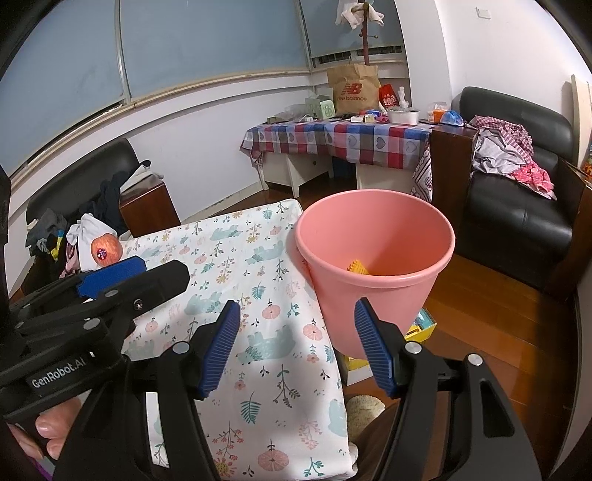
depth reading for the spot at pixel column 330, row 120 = 1209 mm.
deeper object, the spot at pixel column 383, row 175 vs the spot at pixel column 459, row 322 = The spot at pixel column 383, row 175.
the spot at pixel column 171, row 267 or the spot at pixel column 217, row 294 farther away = The spot at pixel column 217, row 294.
